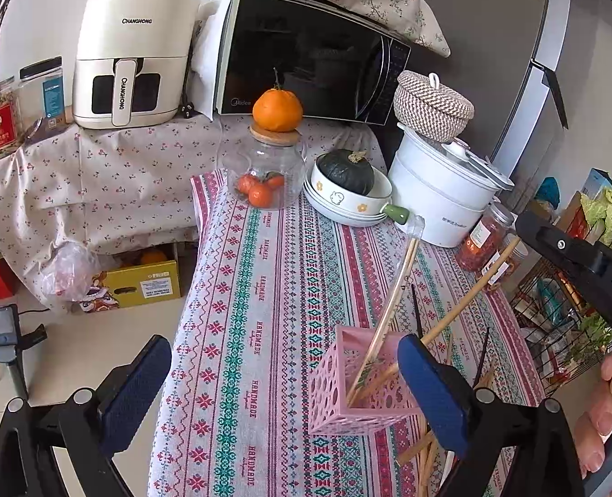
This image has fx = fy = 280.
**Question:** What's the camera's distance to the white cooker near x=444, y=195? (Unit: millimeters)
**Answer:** 450 mm from the camera.

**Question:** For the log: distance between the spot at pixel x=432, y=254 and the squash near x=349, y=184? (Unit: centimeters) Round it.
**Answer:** I'd say 22 cm.

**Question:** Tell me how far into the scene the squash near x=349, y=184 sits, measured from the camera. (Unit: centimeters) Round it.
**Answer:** Depth: 45 cm.

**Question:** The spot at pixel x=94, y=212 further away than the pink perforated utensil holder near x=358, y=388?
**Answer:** yep

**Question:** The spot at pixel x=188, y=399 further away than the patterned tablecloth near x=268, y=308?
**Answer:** nope

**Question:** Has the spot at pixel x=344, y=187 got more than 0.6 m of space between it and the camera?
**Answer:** nope

